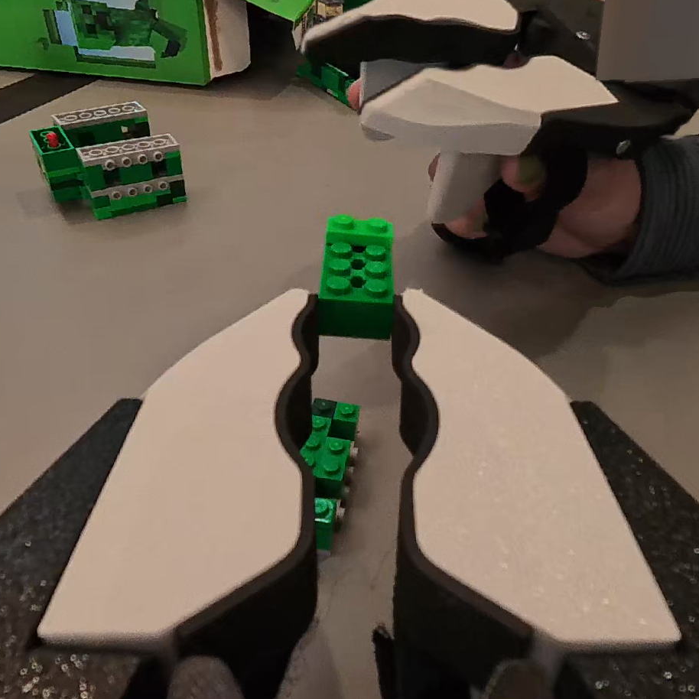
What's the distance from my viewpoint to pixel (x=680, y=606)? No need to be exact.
0.07 metres
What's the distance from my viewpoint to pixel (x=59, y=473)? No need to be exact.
0.08 metres
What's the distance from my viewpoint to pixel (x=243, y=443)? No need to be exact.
0.09 metres
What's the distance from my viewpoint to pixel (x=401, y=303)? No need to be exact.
0.12 metres
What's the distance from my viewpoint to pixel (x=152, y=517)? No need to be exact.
0.08 metres
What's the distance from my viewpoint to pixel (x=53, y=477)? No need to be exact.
0.08 metres
